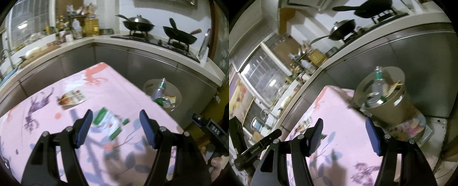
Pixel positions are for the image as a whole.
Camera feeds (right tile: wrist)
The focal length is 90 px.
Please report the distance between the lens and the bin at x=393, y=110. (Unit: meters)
0.253 m
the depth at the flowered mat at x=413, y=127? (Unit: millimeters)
269 mm
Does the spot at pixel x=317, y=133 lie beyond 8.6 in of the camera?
No
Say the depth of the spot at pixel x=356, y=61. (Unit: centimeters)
54.3 cm
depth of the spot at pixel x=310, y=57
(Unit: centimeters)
102.0 cm
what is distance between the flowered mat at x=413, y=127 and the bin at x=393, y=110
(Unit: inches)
6.2 in
